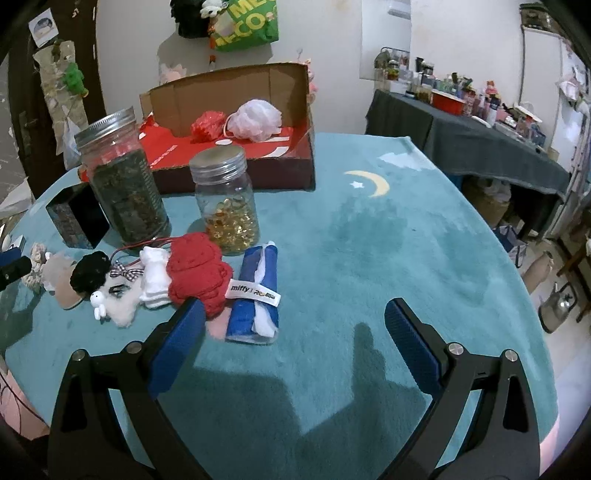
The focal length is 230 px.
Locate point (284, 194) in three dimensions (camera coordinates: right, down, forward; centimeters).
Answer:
(-1.0, -4.4, 24.0)

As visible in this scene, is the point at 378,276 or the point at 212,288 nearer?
the point at 212,288

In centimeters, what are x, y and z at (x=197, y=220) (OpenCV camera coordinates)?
(-9.4, -1.4, 21.0)

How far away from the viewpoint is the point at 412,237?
0.609 ft

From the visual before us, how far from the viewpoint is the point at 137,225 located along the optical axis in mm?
159

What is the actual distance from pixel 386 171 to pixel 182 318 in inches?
11.51

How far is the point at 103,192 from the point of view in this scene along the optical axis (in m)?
0.13

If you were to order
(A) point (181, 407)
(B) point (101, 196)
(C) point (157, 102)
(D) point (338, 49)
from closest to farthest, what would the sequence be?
(A) point (181, 407), (B) point (101, 196), (C) point (157, 102), (D) point (338, 49)

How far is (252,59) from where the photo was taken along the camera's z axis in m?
0.94

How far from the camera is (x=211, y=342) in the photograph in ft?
0.40

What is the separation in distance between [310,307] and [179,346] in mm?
84

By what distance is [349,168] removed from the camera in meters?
0.29

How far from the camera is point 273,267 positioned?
0.492ft

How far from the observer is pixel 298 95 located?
38.0 centimetres

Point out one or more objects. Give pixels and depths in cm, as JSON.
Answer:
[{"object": "blue cloth roll", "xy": [255, 295], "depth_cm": 12.6}, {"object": "small white plush", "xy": [118, 299], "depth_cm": 12.7}]

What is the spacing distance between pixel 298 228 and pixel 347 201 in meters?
0.07

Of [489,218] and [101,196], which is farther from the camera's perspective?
[489,218]

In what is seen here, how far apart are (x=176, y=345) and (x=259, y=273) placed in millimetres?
73
